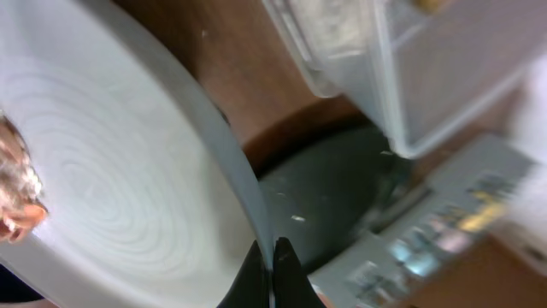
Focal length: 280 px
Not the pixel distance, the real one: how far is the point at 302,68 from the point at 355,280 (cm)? 43.4
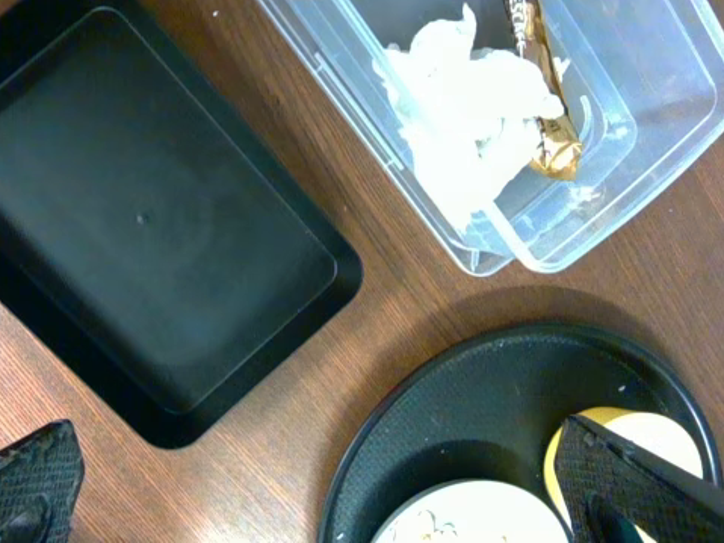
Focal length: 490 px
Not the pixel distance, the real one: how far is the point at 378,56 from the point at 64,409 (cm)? 31.4
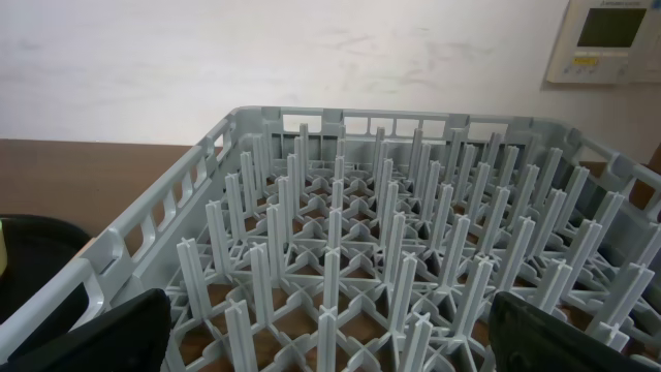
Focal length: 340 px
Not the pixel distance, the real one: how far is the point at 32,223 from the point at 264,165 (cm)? 27.8
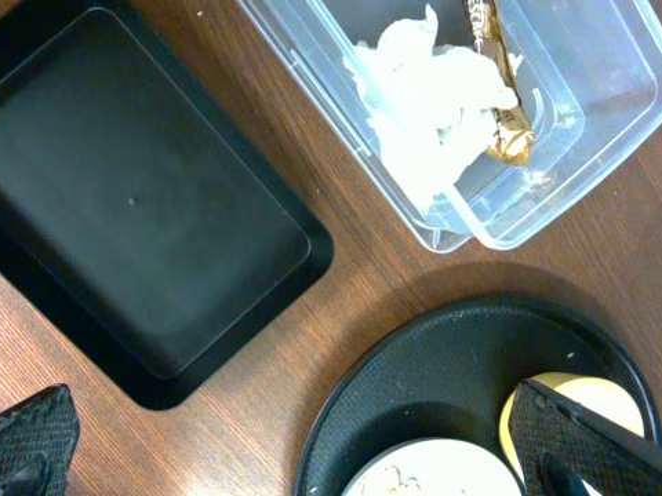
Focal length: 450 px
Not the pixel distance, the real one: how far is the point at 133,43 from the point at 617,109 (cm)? 37.4
